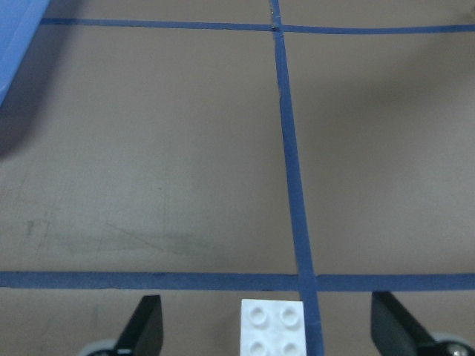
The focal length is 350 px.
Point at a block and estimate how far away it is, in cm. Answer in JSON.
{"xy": [272, 325], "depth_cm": 17.3}
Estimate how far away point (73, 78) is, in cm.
28.9
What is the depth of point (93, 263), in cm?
20.6
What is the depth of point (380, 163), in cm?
25.3
